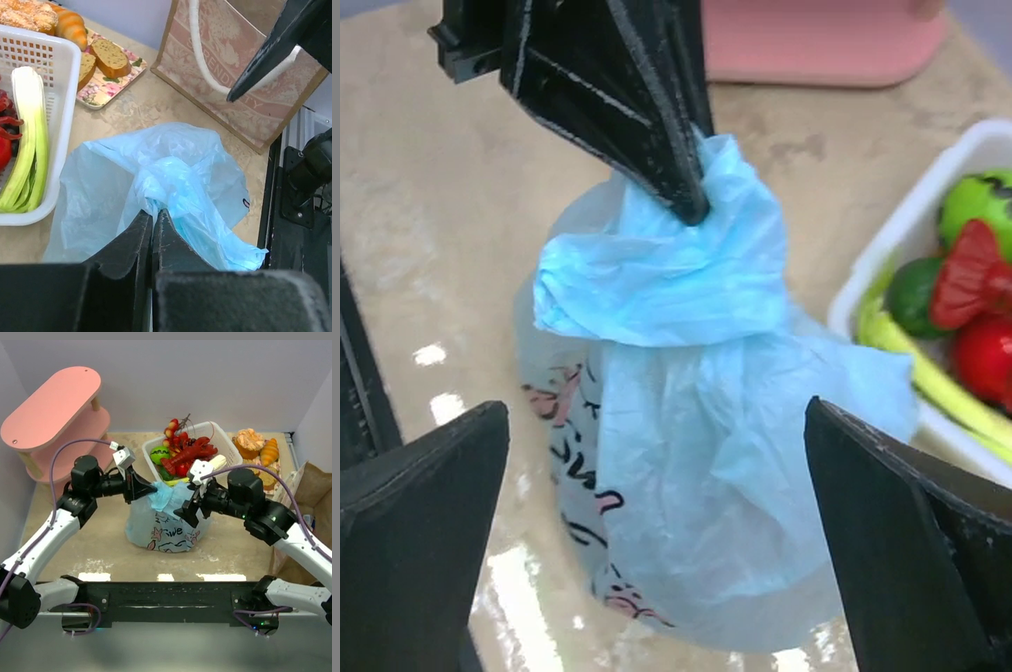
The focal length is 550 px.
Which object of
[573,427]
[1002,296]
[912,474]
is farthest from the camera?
[1002,296]

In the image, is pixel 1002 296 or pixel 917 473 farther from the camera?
pixel 1002 296

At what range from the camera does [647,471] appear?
8.16 inches

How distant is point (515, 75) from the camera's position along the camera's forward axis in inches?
7.26

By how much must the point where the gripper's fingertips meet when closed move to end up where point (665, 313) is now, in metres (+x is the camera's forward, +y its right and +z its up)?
(0.040, 0.002, 0.028)

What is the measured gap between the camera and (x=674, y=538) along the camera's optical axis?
8.15 inches

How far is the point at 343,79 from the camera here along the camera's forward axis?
54.4 cm

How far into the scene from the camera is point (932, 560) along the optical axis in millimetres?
80

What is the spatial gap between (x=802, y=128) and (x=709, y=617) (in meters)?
0.479

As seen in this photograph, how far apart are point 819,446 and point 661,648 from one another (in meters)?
0.325

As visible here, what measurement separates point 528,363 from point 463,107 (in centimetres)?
31.6

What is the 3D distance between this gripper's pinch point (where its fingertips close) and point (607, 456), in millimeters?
70

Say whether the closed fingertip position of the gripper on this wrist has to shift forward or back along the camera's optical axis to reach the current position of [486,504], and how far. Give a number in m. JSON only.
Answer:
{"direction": "back", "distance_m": 0.021}

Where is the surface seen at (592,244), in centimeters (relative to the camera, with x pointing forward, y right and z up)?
(19.2, -2.9, 3.2)

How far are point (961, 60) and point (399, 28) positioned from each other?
1.992ft

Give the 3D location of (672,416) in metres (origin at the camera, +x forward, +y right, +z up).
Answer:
(0.201, -0.001, -0.029)

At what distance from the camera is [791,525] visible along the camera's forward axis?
203mm

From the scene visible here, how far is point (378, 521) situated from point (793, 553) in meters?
0.168

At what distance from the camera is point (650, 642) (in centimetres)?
39.0

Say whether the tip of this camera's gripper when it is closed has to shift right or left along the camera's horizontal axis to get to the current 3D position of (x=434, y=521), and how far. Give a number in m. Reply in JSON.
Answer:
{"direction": "left", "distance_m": 0.038}

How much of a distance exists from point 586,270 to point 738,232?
0.175 ft

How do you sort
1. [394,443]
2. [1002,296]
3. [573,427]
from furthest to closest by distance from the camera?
[394,443], [1002,296], [573,427]

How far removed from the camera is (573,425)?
291 millimetres

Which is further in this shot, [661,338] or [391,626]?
[661,338]

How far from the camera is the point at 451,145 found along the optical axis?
526mm

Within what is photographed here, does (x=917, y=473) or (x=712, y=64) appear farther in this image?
(x=712, y=64)

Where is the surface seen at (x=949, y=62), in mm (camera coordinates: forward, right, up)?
(608, 298, 299)
